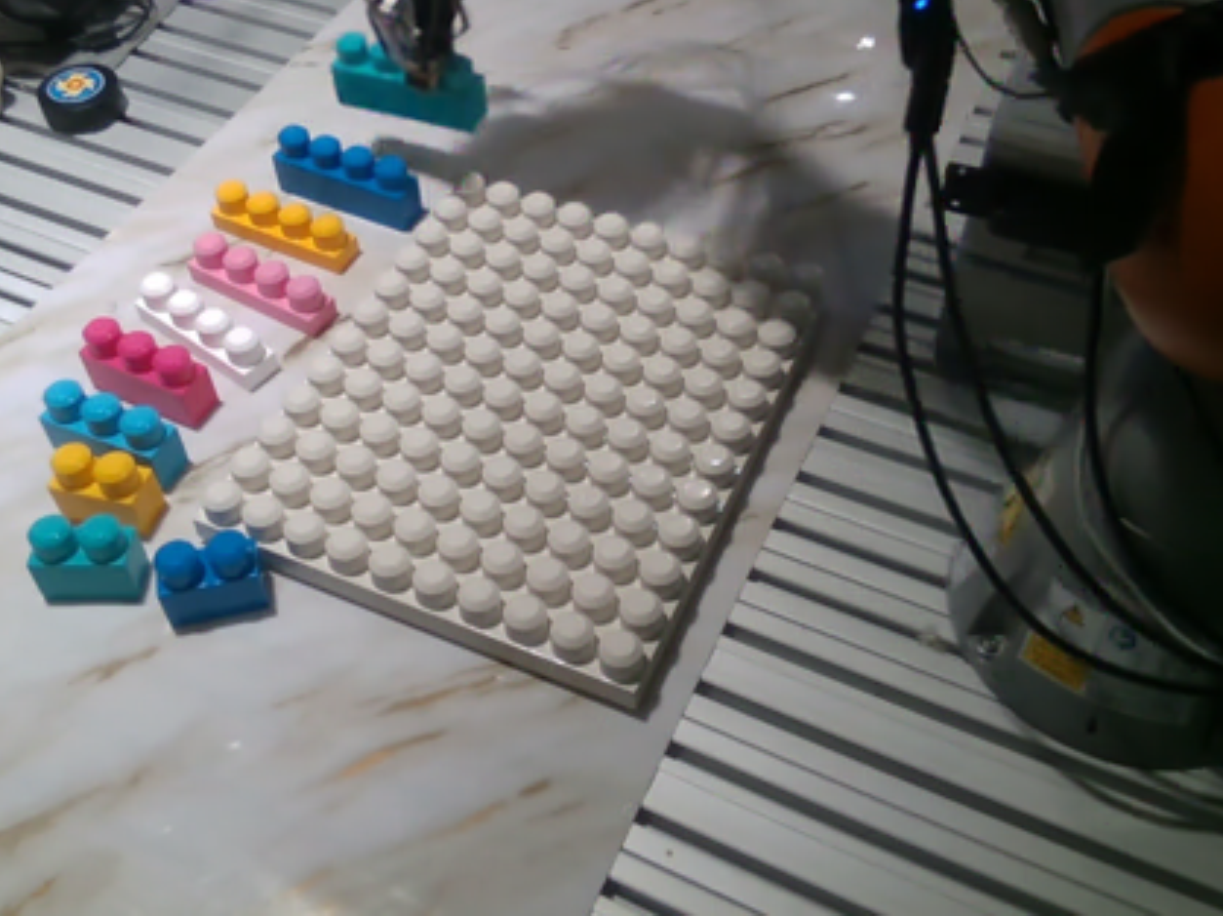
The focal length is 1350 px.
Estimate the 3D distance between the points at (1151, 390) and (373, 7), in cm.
62.3
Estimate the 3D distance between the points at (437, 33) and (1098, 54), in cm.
65.1
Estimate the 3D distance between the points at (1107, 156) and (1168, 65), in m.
0.041
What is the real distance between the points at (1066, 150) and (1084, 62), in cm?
3.7
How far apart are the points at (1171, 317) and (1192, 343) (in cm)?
1.2
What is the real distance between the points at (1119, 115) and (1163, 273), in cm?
6.3
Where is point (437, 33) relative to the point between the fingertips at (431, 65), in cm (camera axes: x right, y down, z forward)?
0.5, -2.5, -0.4
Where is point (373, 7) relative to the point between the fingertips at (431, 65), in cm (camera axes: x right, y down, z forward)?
-3.3, -1.5, -11.1
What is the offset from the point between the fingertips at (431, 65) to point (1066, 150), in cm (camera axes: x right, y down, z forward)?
30.4, 16.2, -53.2
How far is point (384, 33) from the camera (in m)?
0.992
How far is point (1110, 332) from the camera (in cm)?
55.5
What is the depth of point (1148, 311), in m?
0.525
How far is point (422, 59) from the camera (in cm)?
104.3
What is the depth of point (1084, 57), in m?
0.527
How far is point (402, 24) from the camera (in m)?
0.976
